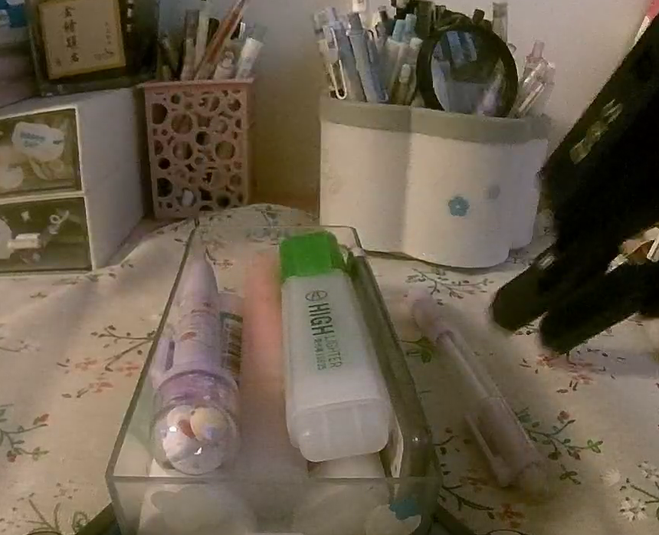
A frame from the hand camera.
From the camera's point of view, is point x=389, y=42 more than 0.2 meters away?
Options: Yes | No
Yes
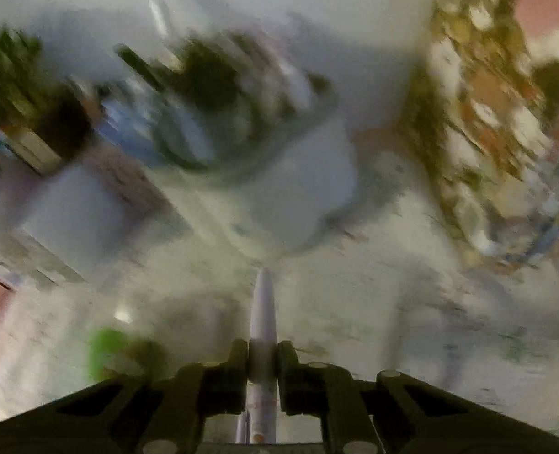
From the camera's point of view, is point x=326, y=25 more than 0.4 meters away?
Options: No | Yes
No
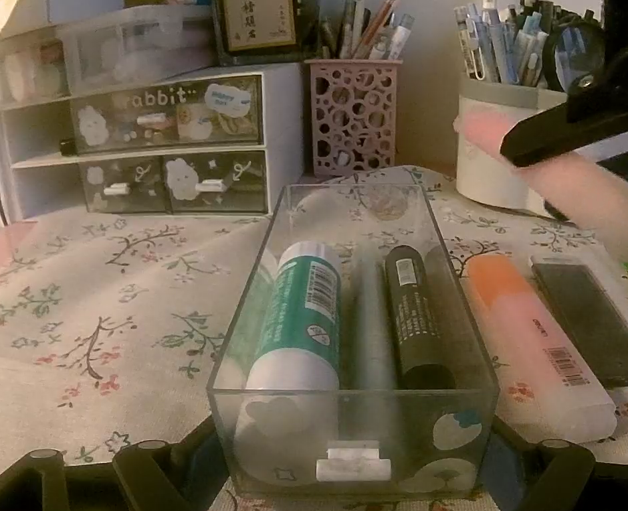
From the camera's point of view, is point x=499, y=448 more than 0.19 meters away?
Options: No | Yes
No
